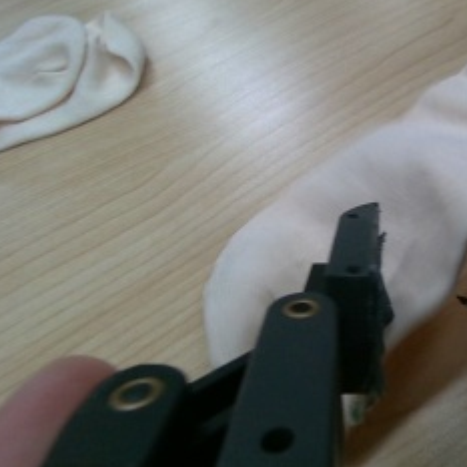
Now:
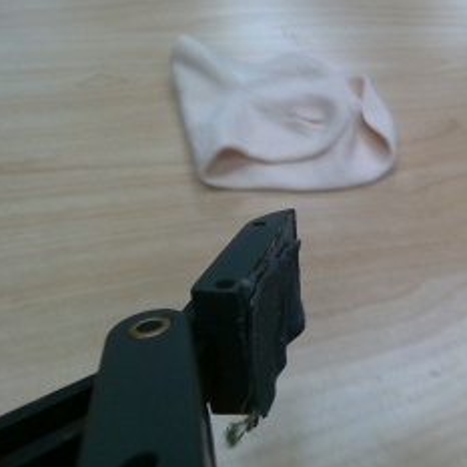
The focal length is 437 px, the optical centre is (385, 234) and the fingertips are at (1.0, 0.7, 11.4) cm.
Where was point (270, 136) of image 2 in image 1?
[18, 97]
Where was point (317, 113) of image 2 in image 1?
[59, 60]
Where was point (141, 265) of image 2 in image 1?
out of view
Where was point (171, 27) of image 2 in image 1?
out of view
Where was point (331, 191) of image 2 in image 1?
[84, 123]
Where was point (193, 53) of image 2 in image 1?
out of view
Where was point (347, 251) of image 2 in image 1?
[95, 166]
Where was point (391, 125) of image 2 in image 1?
[134, 42]
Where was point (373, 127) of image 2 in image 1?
[114, 52]
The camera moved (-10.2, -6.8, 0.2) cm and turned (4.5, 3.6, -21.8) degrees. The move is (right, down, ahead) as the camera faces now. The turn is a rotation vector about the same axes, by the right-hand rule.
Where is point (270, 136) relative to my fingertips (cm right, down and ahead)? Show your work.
Same point in image 1: (18, 97)
Lens distortion: small
With the camera's turn undone = (18, 97) rotated by (-4.5, -3.6, 21.8) degrees = (57, -5)
Disparity in x = 57 - 270 = -213 px
Pixels from centre = 57 - 385 = -328 px
Depth = (focal length × move right - pixels from centre × move ahead) / disparity = (437 × (-10.2) - (-328) × 0.2) / (-213) = (-4457.4 - (-65.6)) / (-213) = -4391.8 / (-213) = 20.6 cm
Right of the camera = (x - centre x) × depth / focal length = (270 - 385) × 20.6 / 437 = -5.4 cm
Down from the camera = (y - centre y) × depth / focal length = (136 - 234) × 20.6 / 437 = -4.6 cm
From the fingertips = (right, down, depth) - fingertips = (-5.4, -4.6, 20.6) - (1.0, 0.7, 11.4) = (-6.4, -5.3, 9.2) cm
Between the fingers? no
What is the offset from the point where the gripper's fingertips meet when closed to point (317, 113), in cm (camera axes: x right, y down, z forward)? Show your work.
Same point in image 1: (59, 60)
Lens distortion: small
With the camera's turn undone = (59, 60) rotated by (-4.5, -3.6, 21.8) degrees = (113, -22)
Disparity in x = 113 - 317 = -204 px
Pixels from centre = 113 - 385 = -272 px
Depth = (focal length × move right - pixels from centre × move ahead) / disparity = (437 × (-10.2) - (-272) × 0.2) / (-204) = (-4457.4 - (-54.4)) / (-204) = -4403 / (-204) = 21.6 cm
Right of the camera = (x - centre x) × depth / focal length = (317 - 385) × 21.6 / 437 = -3.4 cm
Down from the camera = (y - centre y) × depth / focal length = (113 - 234) × 21.6 / 437 = -6.0 cm
From the fingertips = (right, down, depth) - fingertips = (-3.4, -6.0, 21.6) - (1.0, 0.7, 11.4) = (-4.4, -6.7, 10.2) cm
Between the fingers? no
